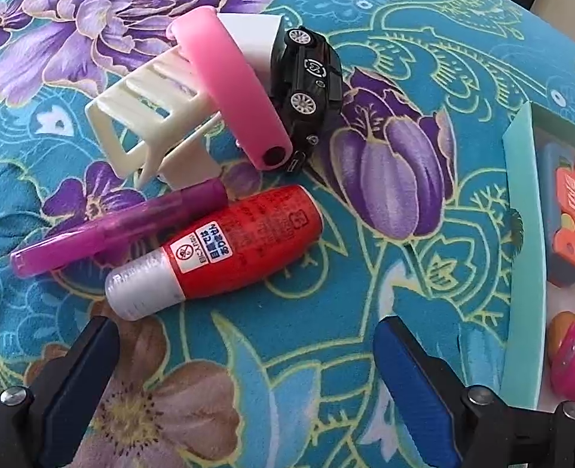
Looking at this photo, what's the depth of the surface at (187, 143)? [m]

I'd say 0.13m.

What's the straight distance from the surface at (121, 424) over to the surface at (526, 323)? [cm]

About 15cm, straight-line.

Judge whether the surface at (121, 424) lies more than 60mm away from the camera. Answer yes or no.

yes

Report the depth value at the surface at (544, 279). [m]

I'd say 0.11m.

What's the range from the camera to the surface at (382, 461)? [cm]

It's about 10cm away.

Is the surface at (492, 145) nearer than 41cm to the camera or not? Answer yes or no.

yes

